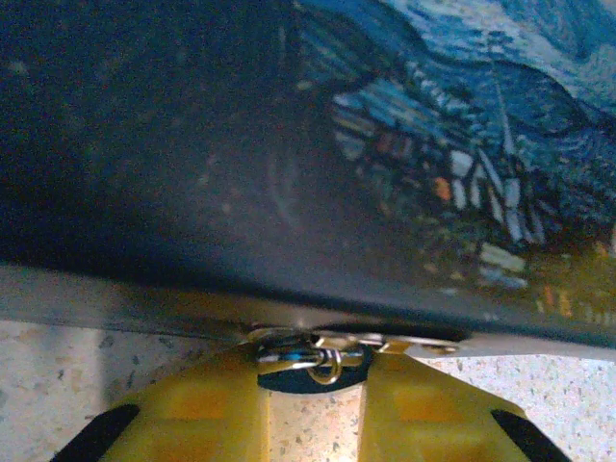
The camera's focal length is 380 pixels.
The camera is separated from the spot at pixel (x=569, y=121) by 67 mm.
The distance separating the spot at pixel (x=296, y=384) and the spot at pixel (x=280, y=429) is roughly 10 mm.
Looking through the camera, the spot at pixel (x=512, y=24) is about 66 mm away.
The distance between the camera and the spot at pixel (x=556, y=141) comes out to 63 mm.
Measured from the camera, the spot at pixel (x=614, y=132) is 73 mm away.
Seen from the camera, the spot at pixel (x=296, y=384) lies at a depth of 79 mm.
